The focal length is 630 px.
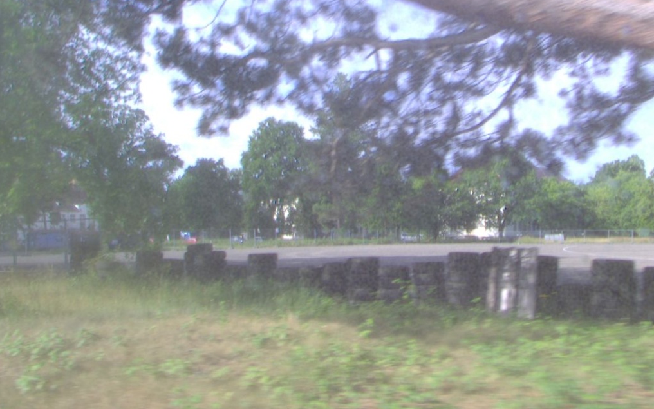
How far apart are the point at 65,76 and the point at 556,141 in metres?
7.00

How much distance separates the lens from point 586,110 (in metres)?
9.31

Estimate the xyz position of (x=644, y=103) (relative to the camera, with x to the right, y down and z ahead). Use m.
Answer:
(4.02, -1.24, 7.69)

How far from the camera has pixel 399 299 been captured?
11365 mm

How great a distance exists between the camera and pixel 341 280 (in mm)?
12208

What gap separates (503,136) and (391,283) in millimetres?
3319

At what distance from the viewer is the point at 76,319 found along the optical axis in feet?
30.1

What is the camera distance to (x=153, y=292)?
12.1 m

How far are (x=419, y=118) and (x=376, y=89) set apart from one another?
0.77 m

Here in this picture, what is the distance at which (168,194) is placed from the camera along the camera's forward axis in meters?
15.1

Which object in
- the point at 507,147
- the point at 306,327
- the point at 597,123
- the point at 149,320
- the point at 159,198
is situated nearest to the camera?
the point at 306,327

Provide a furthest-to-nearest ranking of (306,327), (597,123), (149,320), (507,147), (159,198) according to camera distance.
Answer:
(159,198)
(507,147)
(149,320)
(597,123)
(306,327)

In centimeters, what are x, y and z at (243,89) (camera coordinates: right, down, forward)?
(-131, -177, 1045)

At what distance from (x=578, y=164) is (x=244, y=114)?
552 cm

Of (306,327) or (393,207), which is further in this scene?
(393,207)

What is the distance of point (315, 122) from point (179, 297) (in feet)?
14.2

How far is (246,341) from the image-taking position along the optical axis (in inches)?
288

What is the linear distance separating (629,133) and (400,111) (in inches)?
136

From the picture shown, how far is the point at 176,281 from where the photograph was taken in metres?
13.0

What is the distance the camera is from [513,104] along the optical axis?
8998mm

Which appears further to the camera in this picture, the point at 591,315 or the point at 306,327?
the point at 591,315

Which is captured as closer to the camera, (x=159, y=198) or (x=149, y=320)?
(x=149, y=320)

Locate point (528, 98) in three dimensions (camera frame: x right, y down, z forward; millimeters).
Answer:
(3421, -1726, 10478)
